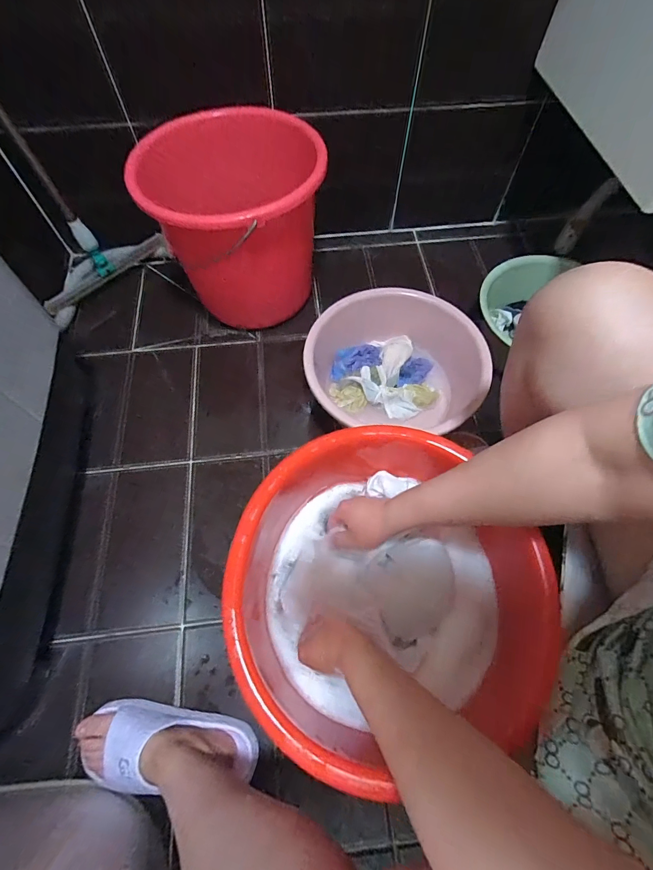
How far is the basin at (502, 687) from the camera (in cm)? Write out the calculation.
Endpoints: (391, 426), (391, 804)
Real span ≈ 45.9 cm
Span in pixels = 804 − 426 = 378 px
Focal length ≈ 380 px
Depth = focal length × real span ÷ span in pixels = 380 × 45.9 ÷ 378 = 46.1 cm
